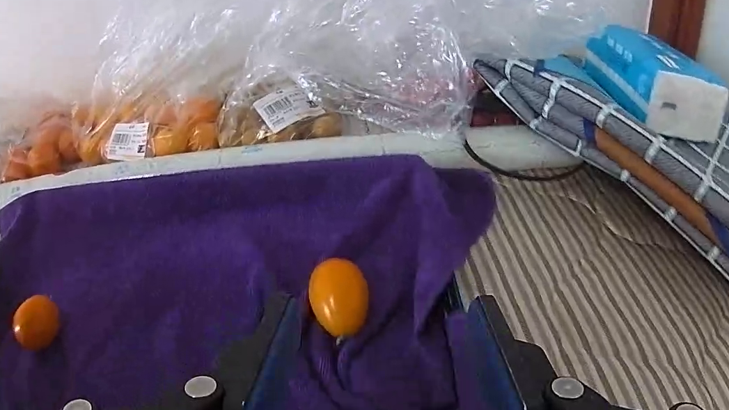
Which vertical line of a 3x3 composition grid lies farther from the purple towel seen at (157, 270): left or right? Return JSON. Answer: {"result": "right"}
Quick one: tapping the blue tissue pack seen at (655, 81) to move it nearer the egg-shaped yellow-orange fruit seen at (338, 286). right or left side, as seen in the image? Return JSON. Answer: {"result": "right"}
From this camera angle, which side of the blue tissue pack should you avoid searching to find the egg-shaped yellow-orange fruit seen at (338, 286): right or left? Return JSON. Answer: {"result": "right"}
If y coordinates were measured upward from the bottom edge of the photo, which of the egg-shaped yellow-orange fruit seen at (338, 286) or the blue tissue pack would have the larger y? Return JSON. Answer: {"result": "the blue tissue pack"}
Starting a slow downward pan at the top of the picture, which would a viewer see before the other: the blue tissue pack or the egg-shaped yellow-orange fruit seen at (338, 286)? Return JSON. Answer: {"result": "the blue tissue pack"}
